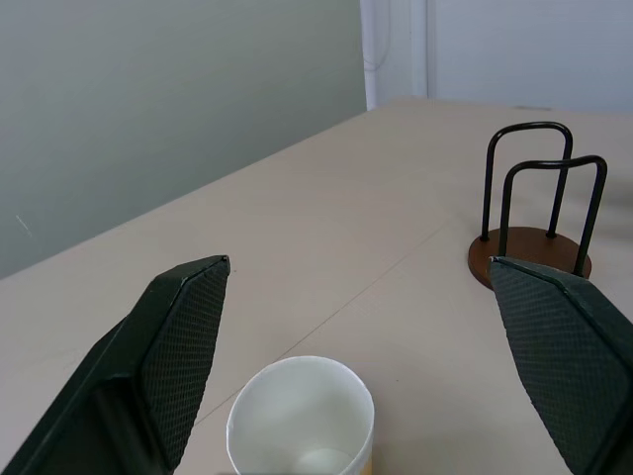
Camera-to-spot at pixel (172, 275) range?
8.0cm
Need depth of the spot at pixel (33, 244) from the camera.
67.2cm
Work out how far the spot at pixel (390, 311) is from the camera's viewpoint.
35.6cm
